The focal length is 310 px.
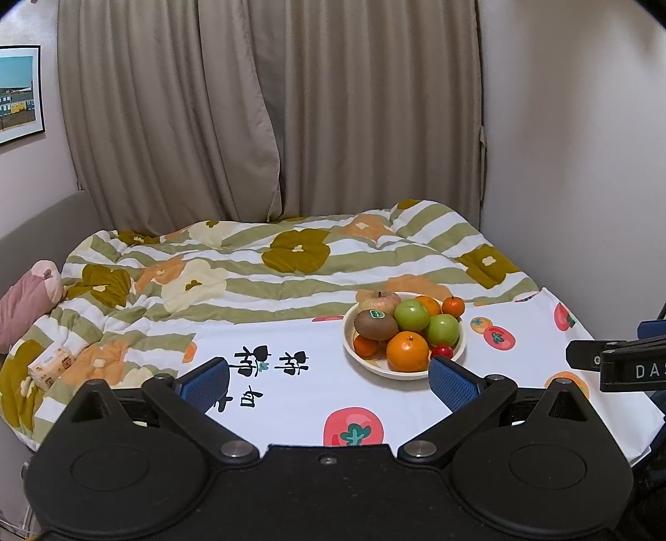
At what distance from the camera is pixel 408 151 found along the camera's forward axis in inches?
53.66

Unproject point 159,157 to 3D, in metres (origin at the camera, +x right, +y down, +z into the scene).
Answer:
(-0.831, -0.647, 1.266)

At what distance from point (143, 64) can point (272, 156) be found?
860 millimetres

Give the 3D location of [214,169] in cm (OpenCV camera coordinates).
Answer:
(-53.3, -56.2, 131.3)

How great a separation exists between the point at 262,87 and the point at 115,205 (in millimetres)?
1003

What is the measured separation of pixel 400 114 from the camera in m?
1.27

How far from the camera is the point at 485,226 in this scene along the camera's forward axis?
1.46 meters

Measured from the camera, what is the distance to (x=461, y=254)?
3.559ft

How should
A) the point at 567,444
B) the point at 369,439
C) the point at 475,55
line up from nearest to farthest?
the point at 567,444
the point at 369,439
the point at 475,55

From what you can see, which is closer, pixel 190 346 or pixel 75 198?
pixel 190 346

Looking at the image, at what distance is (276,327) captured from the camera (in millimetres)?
551

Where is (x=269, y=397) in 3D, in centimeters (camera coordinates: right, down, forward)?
(-8.2, 15.3, 41.7)

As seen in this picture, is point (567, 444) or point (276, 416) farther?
point (276, 416)

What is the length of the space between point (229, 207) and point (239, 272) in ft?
1.70

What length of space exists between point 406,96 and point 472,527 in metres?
1.54

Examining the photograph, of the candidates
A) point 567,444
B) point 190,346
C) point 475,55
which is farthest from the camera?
point 475,55

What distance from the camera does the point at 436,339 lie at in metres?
0.44

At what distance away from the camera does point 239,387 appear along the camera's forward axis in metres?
0.43

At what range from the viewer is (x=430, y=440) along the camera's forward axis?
0.06 meters

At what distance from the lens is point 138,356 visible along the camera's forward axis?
76.0 centimetres

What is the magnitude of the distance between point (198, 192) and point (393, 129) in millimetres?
985

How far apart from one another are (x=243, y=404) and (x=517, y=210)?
4.349 ft
